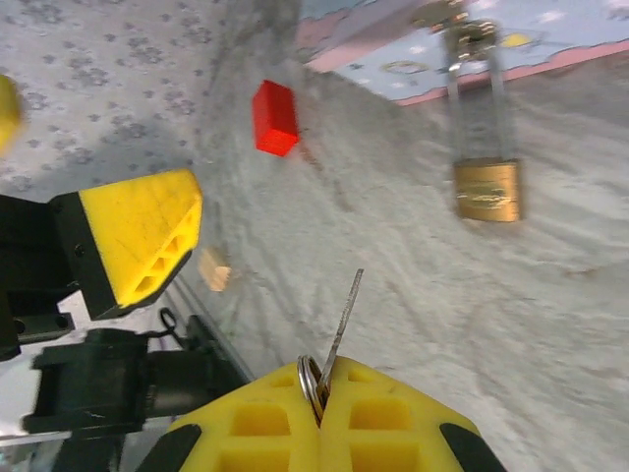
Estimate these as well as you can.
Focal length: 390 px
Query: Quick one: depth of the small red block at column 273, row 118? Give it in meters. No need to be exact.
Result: about 0.33 m
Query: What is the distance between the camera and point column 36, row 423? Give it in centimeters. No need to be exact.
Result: about 29 cm
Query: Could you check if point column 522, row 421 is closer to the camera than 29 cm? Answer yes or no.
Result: yes
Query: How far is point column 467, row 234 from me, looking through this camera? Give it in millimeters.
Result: about 187 mm
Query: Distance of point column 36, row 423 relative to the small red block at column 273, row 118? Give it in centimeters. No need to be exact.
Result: about 30 cm
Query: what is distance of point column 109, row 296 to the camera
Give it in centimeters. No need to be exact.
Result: about 16 cm
